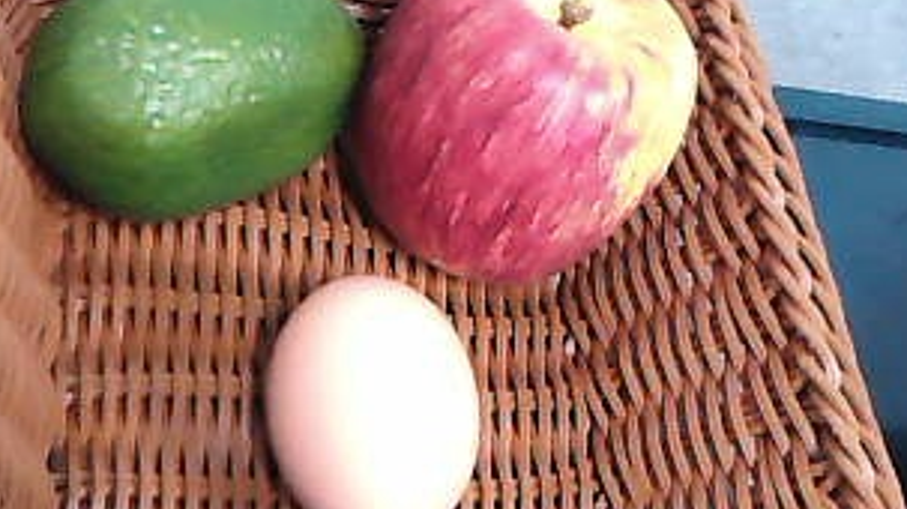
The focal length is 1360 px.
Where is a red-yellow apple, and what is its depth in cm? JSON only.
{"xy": [525, 100], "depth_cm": 27.8}
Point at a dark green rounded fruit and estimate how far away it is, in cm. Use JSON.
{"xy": [193, 73], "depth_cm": 27.5}
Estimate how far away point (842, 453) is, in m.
0.278
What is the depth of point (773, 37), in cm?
43.3
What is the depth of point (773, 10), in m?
0.439
